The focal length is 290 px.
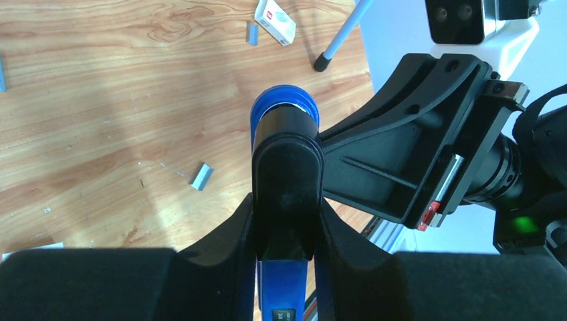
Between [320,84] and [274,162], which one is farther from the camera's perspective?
[320,84]

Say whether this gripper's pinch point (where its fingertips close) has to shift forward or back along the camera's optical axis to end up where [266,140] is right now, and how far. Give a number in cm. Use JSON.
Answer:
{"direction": "back", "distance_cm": 4.6}

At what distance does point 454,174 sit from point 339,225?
0.333 ft

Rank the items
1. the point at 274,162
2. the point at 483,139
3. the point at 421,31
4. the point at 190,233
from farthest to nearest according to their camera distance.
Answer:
the point at 421,31 > the point at 190,233 > the point at 483,139 > the point at 274,162

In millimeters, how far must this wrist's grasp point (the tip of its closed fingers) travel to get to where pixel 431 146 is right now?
89

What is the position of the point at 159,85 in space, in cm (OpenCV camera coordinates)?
(-11.6, -7.0, 25.8)

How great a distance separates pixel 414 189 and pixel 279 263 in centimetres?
9.1

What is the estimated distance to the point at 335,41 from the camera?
15.46 inches

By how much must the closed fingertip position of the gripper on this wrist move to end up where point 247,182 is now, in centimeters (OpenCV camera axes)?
(-4.7, 0.3, 18.0)

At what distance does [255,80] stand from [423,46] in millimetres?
372

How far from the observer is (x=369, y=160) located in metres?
0.17

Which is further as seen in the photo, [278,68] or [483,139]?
[278,68]

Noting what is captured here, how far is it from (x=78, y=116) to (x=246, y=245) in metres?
0.20

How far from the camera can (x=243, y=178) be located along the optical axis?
1.072 ft

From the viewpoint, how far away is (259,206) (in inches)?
4.37

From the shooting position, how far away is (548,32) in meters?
0.43

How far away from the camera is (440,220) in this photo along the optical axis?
6.68 inches

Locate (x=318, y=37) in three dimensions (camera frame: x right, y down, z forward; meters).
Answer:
(0.046, -0.195, 0.446)

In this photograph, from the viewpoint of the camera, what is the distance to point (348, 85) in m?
0.51

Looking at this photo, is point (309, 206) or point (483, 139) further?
point (483, 139)

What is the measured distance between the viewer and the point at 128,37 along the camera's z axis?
0.787ft

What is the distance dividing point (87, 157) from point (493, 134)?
0.27m

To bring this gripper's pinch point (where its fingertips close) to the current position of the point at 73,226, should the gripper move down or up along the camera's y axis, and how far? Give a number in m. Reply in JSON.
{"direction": "down", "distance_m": 0.027}

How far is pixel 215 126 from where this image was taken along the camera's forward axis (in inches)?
11.83

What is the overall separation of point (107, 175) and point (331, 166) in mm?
178

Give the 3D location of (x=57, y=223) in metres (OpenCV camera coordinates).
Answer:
(-0.162, 0.042, 0.200)

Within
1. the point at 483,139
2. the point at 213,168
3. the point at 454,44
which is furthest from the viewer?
the point at 213,168
